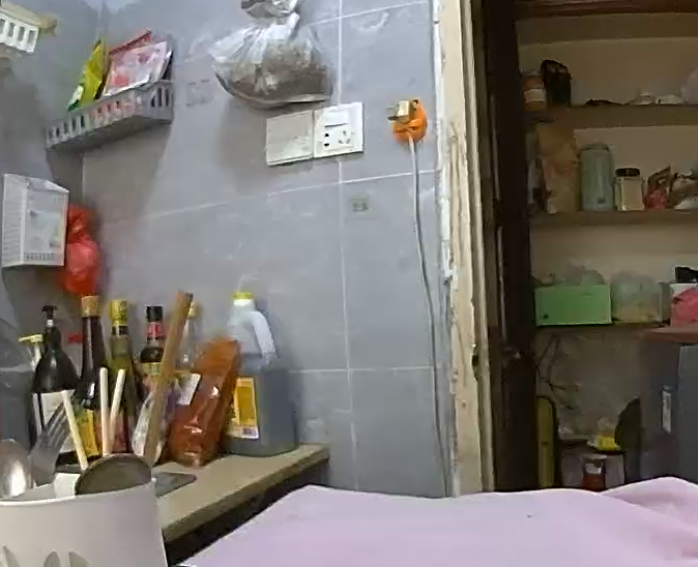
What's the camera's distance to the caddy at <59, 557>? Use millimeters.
approx. 289 mm
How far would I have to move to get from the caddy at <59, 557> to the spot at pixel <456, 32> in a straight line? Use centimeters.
approx. 92.8 cm
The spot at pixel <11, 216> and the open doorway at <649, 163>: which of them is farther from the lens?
the open doorway at <649, 163>
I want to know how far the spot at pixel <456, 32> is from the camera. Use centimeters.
approx. 97.1 cm
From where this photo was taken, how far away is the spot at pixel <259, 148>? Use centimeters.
approx. 107.8 cm
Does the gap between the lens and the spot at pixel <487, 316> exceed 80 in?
no
